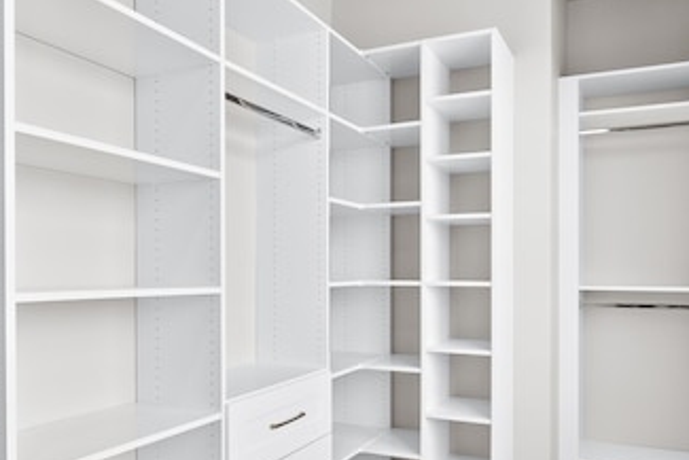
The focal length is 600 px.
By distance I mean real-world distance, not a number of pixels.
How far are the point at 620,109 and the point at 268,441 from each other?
243 centimetres

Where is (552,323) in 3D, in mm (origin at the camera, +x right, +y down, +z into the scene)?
(1025, 459, 2808)

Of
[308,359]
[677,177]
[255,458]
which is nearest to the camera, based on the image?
[255,458]

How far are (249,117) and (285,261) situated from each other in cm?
64

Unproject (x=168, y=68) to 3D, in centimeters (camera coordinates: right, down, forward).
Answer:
(-55, -51, 204)

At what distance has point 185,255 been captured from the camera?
1993 millimetres

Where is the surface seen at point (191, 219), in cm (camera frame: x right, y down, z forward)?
(-48, -3, 199)

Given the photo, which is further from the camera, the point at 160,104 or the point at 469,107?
the point at 469,107

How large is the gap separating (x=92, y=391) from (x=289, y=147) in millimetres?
1267

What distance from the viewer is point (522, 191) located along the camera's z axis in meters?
2.85

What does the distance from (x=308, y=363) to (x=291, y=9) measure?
1.42 meters

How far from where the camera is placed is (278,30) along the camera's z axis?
8.55 feet

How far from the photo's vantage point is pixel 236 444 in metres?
1.91

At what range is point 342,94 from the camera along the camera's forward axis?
3.20m

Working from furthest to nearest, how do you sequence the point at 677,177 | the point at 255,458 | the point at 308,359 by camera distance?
the point at 677,177, the point at 308,359, the point at 255,458

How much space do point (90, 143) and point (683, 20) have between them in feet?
10.3

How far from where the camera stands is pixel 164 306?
2.01m

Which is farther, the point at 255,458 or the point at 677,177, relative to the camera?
the point at 677,177

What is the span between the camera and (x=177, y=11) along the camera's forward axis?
2051 mm

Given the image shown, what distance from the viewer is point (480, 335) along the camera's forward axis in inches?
119

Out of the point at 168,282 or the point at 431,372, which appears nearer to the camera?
the point at 168,282

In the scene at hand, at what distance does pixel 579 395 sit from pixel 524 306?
0.71 meters

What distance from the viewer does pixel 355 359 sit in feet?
9.71
